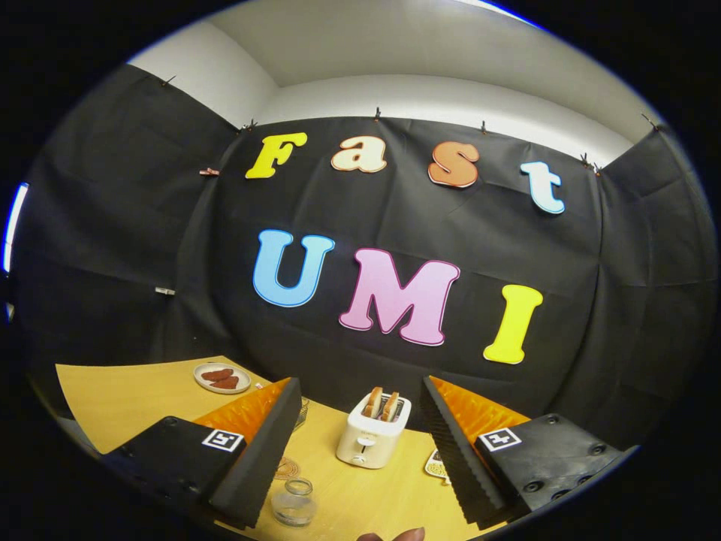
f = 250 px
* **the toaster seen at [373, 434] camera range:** 379 millimetres
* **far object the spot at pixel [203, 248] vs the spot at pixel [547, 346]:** the spot at pixel [203, 248]
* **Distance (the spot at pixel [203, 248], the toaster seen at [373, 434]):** 1148 millimetres
